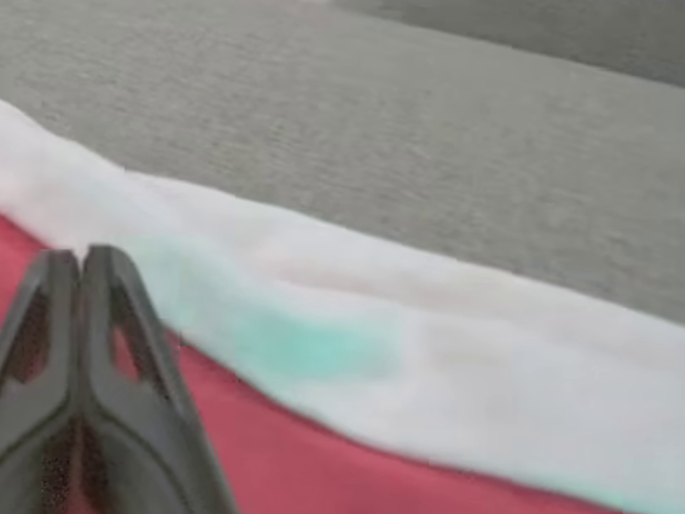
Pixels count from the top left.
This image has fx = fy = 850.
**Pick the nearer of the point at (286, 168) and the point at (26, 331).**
The point at (26, 331).

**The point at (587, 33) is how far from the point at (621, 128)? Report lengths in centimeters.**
18.1 cm.

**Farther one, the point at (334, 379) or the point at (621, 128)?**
The point at (621, 128).

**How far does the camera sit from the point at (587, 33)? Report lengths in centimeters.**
38.9 cm.

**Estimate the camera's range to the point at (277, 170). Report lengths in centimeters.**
18.6 cm.

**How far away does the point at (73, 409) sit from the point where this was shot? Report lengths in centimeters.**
7.8 cm.

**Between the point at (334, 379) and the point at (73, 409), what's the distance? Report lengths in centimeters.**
5.0 cm.

